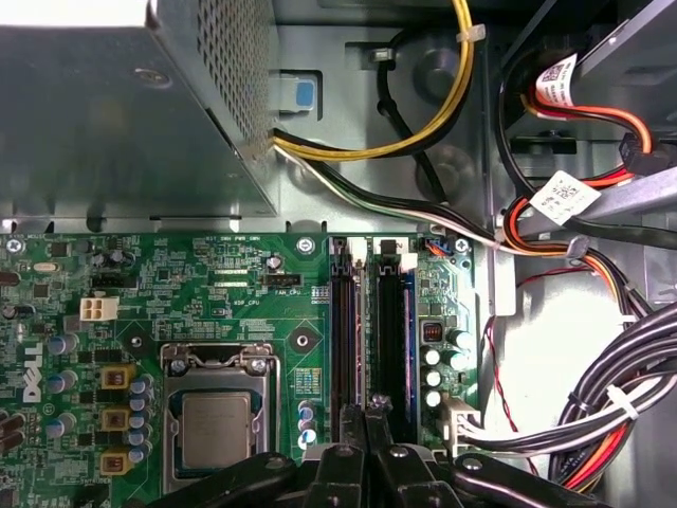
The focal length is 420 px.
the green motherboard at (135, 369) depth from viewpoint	0.188 m
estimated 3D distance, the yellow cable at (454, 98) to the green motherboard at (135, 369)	0.174 m
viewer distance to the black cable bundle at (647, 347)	0.141 m
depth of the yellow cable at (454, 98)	0.148 m
